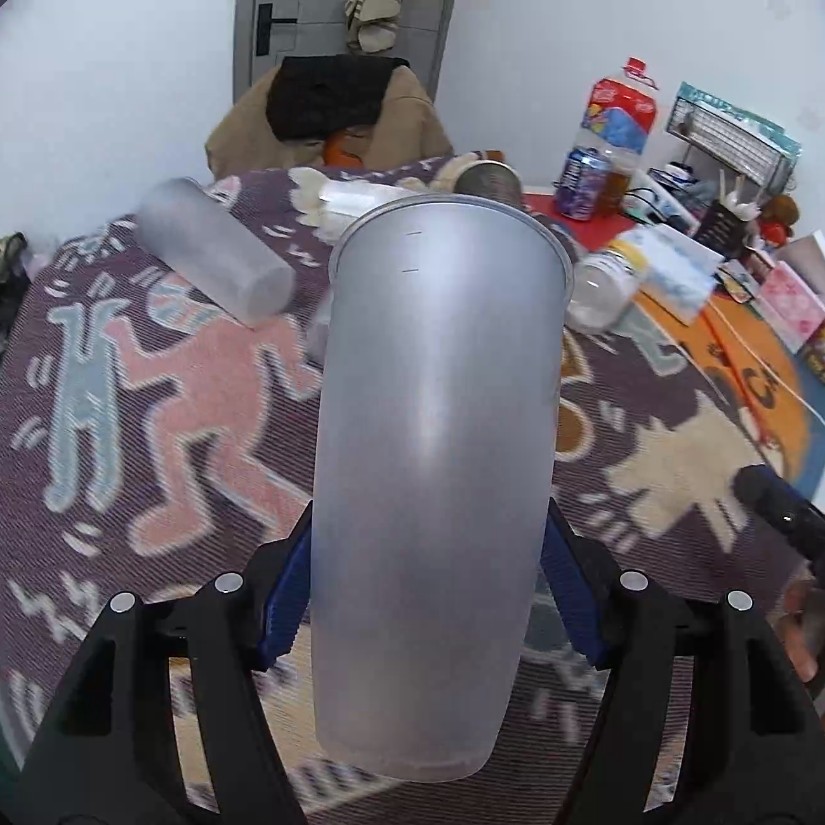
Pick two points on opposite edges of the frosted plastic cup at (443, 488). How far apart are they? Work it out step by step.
True size ≈ 6.0 cm
Edges: (315, 476), (547, 498)
Size in pixels = sqrt((547 - 315)^2 + (498 - 476)^2) = 233 px
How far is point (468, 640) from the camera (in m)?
0.08
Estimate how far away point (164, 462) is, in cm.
20.6
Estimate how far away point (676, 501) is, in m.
0.25
